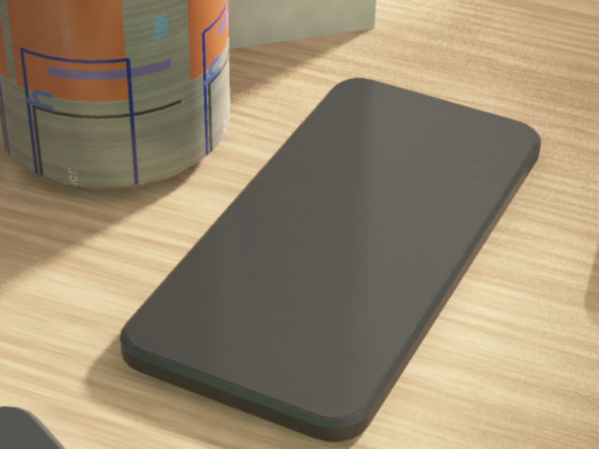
[request] How far away from the viewer does the spot at pixel (56,123) sit, in inches?
[reply] 17.1
[request] What's the depth of the spot at pixel (47,45) in this frame, in inches?
[reply] 16.5
[request] What distance is the spot at pixel (344,381) from the camera at, in inches?
[reply] 15.0
[request] checking depth order, the spot at pixel (328,2) or the spot at pixel (155,226) nearer the camera?
[reply] spot at pixel (155,226)
[request] What is the distance between the camera and the phone located at (334,259), in inches?
[reply] 16.5
[request] Camera distance of the spot at pixel (406,212), in inches?
[reply] 17.2
[request] Estimate the camera's range to the spot at pixel (186,124). Measure in inches.
[reply] 17.5
[request] If you stretched a string from the spot at pixel (47,45) straight to the phone located at (334,259), how long would it be, in inches?
[reply] 4.0
